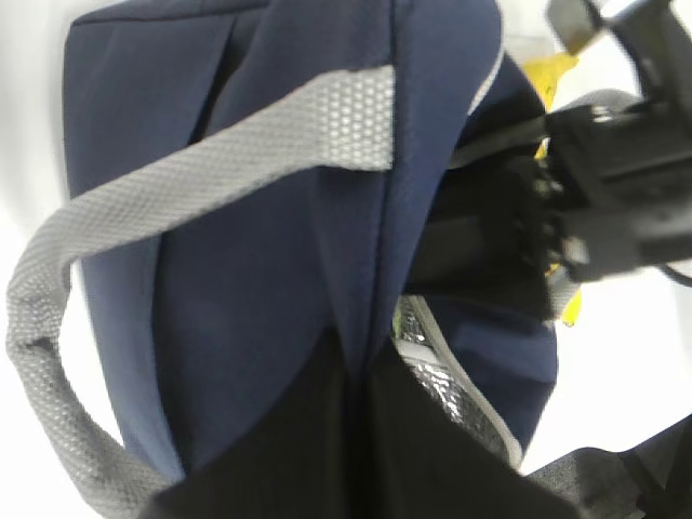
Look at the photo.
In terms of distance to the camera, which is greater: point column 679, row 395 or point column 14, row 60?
Point column 679, row 395.
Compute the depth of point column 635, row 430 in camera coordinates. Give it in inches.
Approx. 17.6 inches.
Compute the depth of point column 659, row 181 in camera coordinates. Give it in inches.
Approx. 6.1 inches.
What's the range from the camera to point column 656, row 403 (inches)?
Approx. 17.9 inches.
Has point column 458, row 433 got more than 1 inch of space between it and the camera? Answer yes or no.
Yes.
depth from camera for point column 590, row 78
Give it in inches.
Approx. 16.1 inches.
